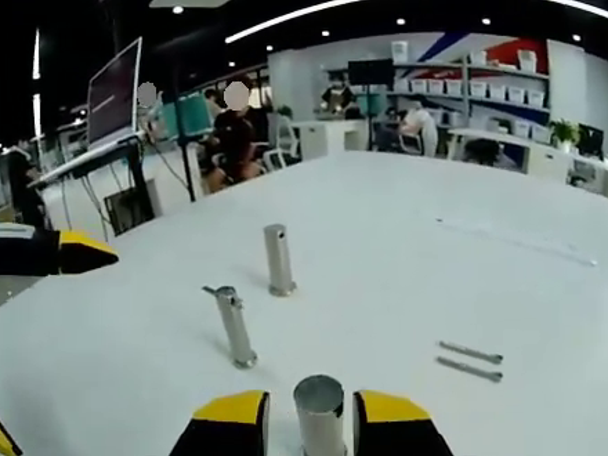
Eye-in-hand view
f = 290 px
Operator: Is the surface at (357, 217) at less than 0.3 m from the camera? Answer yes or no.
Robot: no
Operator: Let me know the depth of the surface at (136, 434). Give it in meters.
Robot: About 0.129 m.
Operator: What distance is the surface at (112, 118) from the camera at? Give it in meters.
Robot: 0.587 m.
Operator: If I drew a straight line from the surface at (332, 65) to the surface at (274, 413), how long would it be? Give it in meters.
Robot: ~6.141 m
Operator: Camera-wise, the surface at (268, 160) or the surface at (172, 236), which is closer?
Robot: Pretty sure it's the surface at (172, 236).
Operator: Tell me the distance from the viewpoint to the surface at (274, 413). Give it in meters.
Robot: 0.150 m or so.
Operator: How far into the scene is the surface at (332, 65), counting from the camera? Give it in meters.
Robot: Depth: 5.235 m.
